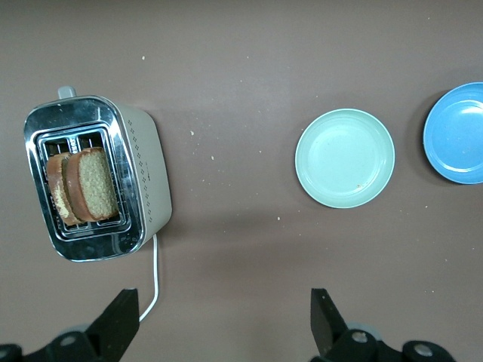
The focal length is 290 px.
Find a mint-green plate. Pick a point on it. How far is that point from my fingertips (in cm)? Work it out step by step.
Where the fingertips would meet: pixel (225, 294), depth ≈ 16.4 cm
Mint-green plate: pixel (344, 154), depth ≈ 59.6 cm
Forward = object depth - fingertip depth = 59.6 - 16.4 = 43.2 cm
Right of the fingertips ≈ 21.6 cm
Down from the fingertips ≈ -12.3 cm
Straight-line distance = √(forward² + right² + down²) = √(43.2² + 21.6² + (-12.3)²) = 49.8 cm
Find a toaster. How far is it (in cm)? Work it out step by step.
Location: (72, 124)
Edge pixels: (82, 96), (117, 255)
Size in pixels = √((117 - 82)² + (255 - 96)²) = 163 px
Real size ≈ 24.3 cm
Depth = focal length · real size / size in pixels = 290 · 24.3 / 163 = 43.2 cm
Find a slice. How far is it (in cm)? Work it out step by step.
Location: (91, 191)
Edge pixels: (82, 150), (97, 220)
Size in pixels = √((97 - 82)² + (220 - 150)²) = 72 px
Real size ≈ 10.1 cm
Depth = focal length · real size / size in pixels = 290 · 10.1 / 72 = 40.7 cm
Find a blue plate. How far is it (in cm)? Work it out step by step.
Location: (453, 127)
Edge pixels: (453, 89), (453, 180)
Size in pixels = 180 - 89 = 91 px
Real size ≈ 18.0 cm
Depth = focal length · real size / size in pixels = 290 · 18.0 / 91 = 57.4 cm
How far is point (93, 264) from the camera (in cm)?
64.5
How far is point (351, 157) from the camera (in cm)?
59.7
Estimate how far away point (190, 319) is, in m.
0.658
